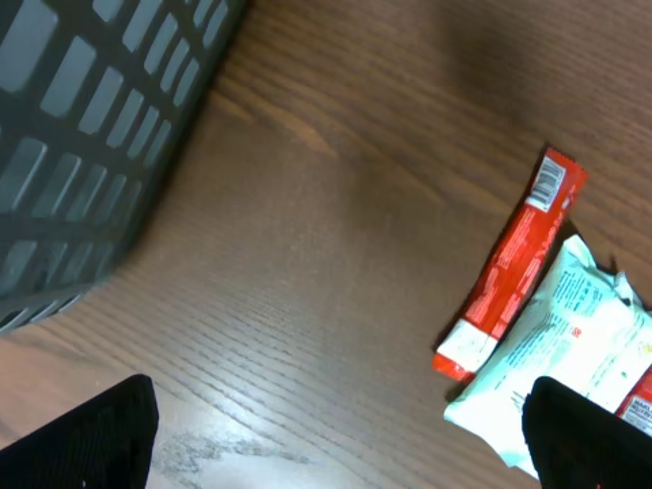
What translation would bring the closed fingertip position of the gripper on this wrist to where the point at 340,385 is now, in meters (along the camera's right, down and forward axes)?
(0.008, 0.054, 0.181)

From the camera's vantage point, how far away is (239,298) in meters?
0.28

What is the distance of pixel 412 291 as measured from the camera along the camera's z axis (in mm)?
278

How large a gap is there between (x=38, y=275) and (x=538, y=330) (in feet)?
0.83

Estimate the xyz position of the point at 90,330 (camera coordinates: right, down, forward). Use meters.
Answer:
(-0.151, 0.055, 0.285)

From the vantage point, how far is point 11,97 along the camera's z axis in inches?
5.08

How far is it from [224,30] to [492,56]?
0.562ft

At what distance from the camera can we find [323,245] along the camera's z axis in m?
0.28

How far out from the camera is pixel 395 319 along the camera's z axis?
0.909 ft

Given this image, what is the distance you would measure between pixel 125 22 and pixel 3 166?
6.7 cm

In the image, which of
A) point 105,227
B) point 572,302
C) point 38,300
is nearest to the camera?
point 38,300

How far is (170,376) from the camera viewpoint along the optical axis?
28.1 centimetres

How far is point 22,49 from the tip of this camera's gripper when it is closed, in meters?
0.13

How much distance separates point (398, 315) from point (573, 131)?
0.17 meters

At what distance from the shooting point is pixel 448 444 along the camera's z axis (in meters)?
0.27

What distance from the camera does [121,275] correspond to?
28.6 centimetres

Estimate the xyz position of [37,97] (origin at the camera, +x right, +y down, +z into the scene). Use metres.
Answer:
(-0.090, -0.046, 0.138)

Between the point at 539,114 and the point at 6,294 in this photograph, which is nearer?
the point at 6,294

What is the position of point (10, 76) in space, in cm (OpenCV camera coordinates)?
(-8.9, -4.7, 12.5)

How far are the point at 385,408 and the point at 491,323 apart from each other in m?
0.08

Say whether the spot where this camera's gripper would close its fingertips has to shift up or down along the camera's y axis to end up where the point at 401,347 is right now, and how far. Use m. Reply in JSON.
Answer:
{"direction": "down", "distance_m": 0.031}

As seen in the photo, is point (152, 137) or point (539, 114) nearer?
point (152, 137)

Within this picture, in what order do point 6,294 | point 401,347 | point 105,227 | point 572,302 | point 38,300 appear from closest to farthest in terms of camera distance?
point 6,294, point 38,300, point 105,227, point 572,302, point 401,347

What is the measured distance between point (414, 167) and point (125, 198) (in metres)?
0.17

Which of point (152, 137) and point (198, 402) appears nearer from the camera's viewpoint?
point (152, 137)

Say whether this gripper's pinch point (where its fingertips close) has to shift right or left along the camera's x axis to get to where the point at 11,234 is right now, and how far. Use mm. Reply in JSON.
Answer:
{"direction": "left", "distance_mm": 112}

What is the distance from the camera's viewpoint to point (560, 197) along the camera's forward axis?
0.872ft
